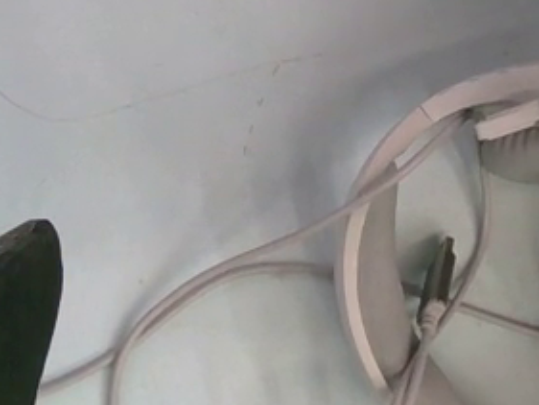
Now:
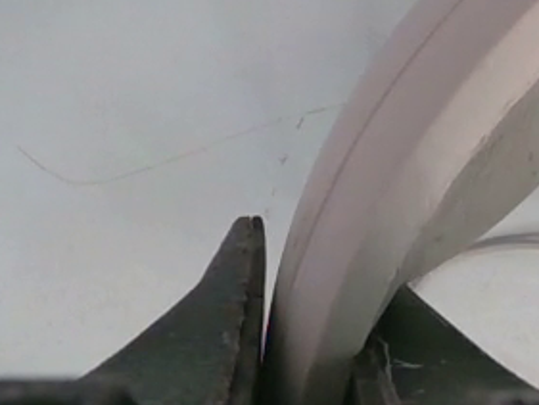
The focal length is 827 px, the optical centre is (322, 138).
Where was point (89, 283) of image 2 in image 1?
[60, 215]
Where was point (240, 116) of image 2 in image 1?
[218, 62]
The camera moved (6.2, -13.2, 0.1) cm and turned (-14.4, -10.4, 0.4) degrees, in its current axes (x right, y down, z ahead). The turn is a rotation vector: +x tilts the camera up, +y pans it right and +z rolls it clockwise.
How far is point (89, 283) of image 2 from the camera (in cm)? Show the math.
Match in image 1: (60, 215)
Lens distortion: small
Without the rotation = (60, 215) rotated by (14.4, 10.4, -0.4) degrees = (217, 8)
Parallax in y = 8 − 283 = -275 px
Pixels from centre = 8 − 138 = -130 px
Depth = (focal length × move down − pixels from centre × move ahead) / parallax = (827 × (-13.2) − (-130) × 0.1) / (-275) = (-10916.4 − (-13)) / (-275) = -10903.4 / (-275) = 39.6 cm
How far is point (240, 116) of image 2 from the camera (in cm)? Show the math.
Match in image 1: (218, 62)
Lens distortion: small
Without the rotation = (218, 62) rotated by (14.4, 10.4, -0.4) degrees = (367, -156)
Parallax in y = -156 − 116 = -272 px
Pixels from centre = -156 − 138 = -294 px
Depth = (focal length × move down − pixels from centre × move ahead) / parallax = (827 × (-13.2) − (-294) × 0.1) / (-272) = (-10916.4 − (-29.4)) / (-272) = -10887 / (-272) = 40.0 cm
